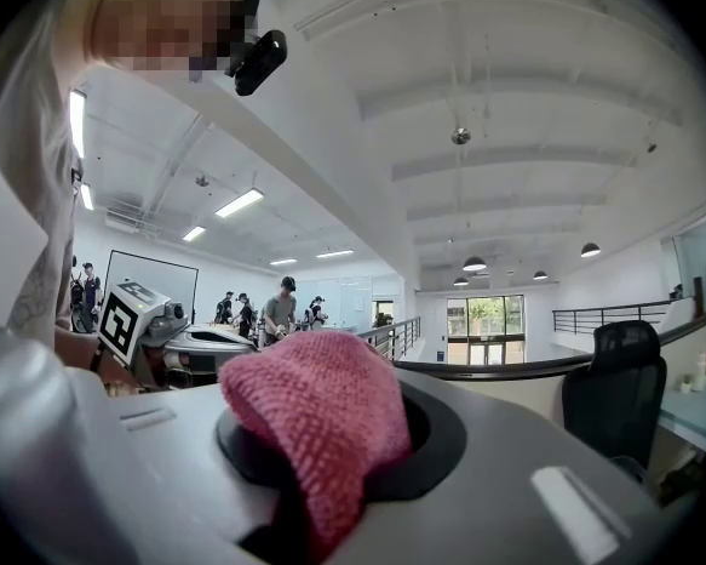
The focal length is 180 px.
camera depth of point (x=187, y=212) = 12.3 feet
point (x=234, y=163) distance from viewpoint = 8.2 feet
depth at point (x=265, y=215) = 14.5 feet
range to point (x=225, y=223) = 15.3 feet
